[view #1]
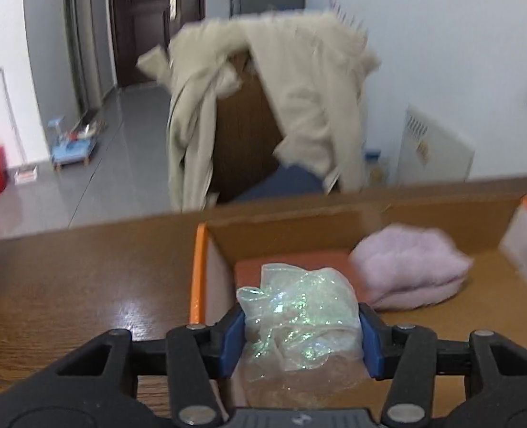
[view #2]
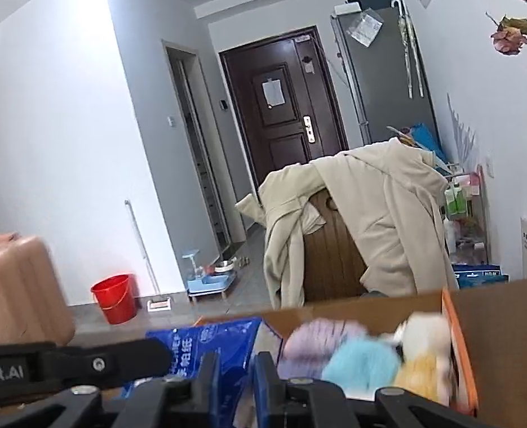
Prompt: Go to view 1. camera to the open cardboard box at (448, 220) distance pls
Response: 12.1 inches

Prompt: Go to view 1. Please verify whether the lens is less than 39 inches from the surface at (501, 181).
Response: yep

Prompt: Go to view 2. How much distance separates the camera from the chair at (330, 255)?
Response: 45.1 inches

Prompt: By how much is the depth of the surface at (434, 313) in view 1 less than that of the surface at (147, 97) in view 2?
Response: 107.6 inches

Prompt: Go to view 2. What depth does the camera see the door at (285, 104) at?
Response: 185.5 inches

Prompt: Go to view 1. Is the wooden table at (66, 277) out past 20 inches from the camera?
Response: nope

